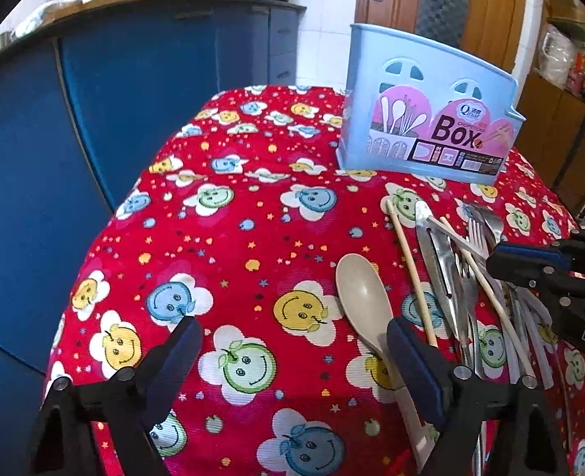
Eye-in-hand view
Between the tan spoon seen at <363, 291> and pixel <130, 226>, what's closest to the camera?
It's the tan spoon seen at <363, 291>.
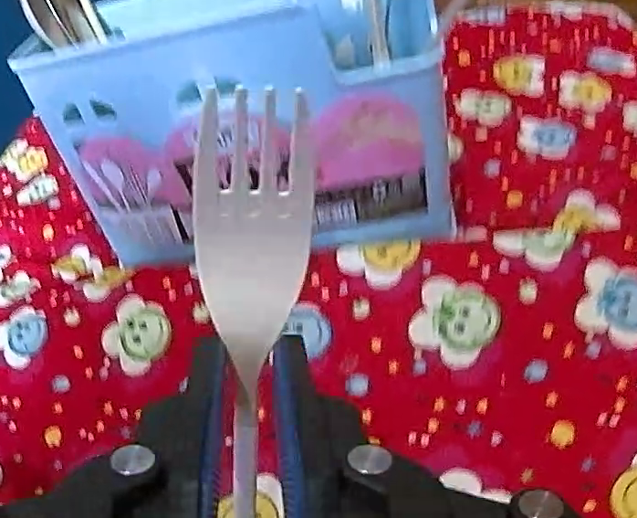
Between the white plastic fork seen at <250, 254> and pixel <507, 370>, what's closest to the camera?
It's the white plastic fork seen at <250, 254>.
